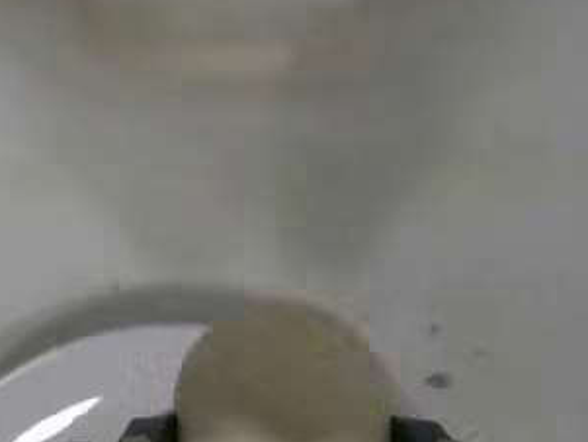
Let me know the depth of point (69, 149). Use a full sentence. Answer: Measured from the camera, point (69, 149) is 36.6 cm away.
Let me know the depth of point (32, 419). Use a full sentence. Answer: Measured from the camera, point (32, 419) is 31.9 cm away.
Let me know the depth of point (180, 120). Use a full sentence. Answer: Measured from the camera, point (180, 120) is 38.2 cm away.
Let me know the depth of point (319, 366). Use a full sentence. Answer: Measured from the camera, point (319, 366) is 22.0 cm away.
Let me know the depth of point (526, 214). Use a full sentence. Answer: Measured from the camera, point (526, 214) is 41.5 cm away.
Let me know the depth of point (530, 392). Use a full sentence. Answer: Measured from the camera, point (530, 392) is 39.2 cm away.
